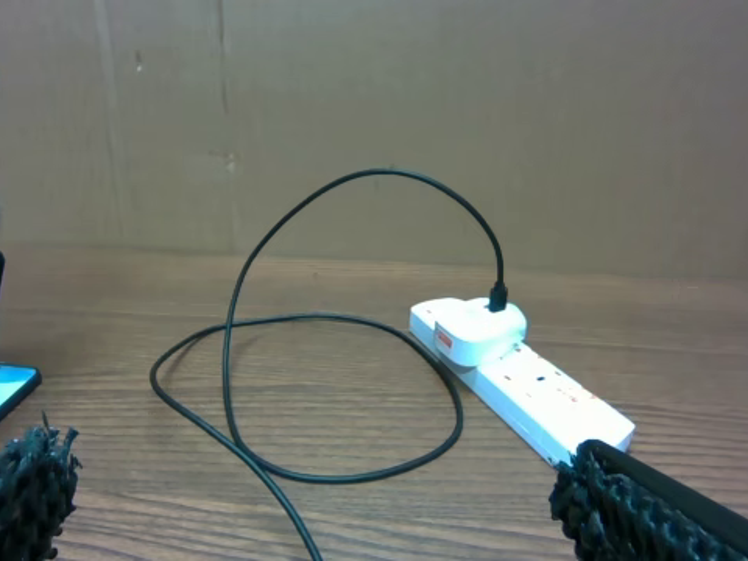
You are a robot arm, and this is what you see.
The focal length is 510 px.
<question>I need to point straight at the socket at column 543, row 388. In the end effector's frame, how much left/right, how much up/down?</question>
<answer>15.3 cm right, 15.1 cm down.</answer>
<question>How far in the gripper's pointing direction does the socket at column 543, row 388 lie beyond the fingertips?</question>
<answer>22.6 cm.</answer>
